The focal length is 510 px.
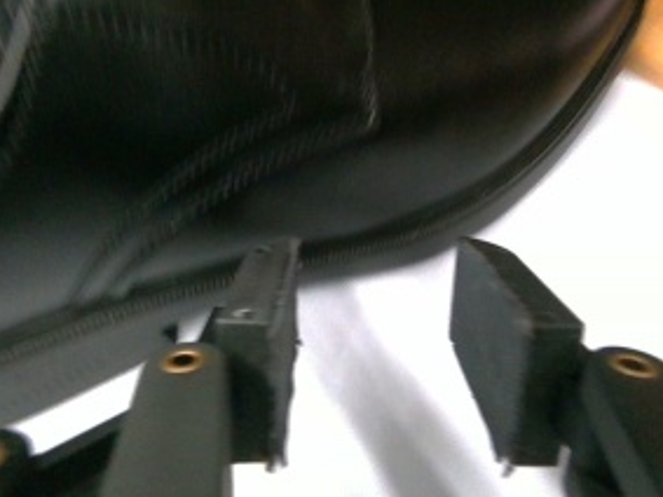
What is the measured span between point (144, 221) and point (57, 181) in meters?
0.019

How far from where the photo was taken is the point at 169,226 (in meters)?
0.114

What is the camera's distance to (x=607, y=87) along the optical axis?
0.185 meters

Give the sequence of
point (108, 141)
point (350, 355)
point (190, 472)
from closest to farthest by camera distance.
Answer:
point (190, 472) < point (108, 141) < point (350, 355)

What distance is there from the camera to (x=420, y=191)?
140 millimetres

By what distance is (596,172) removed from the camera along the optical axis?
167 millimetres

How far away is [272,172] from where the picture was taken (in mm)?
117

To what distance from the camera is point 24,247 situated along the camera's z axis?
0.104 meters

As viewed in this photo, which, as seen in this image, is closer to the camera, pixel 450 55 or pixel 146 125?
pixel 146 125

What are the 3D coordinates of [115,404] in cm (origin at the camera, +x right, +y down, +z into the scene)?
(-5.7, 4.1, 13.3)

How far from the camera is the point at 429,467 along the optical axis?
12.6 centimetres

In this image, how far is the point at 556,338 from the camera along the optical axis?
0.070 m

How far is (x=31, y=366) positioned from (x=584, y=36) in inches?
7.04

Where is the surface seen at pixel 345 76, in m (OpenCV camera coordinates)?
(0.003, -0.039, 0.116)

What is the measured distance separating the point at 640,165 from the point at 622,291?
4.9 centimetres

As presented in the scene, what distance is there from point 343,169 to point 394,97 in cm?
2.2

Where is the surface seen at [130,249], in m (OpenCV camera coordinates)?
(-0.045, 0.000, 0.114)

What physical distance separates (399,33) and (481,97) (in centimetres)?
3.1

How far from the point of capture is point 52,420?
0.134 m

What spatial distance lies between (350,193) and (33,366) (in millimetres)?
88

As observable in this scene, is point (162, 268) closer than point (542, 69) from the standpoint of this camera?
Yes

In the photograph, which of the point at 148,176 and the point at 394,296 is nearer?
the point at 148,176

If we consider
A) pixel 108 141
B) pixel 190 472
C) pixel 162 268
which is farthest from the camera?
pixel 162 268
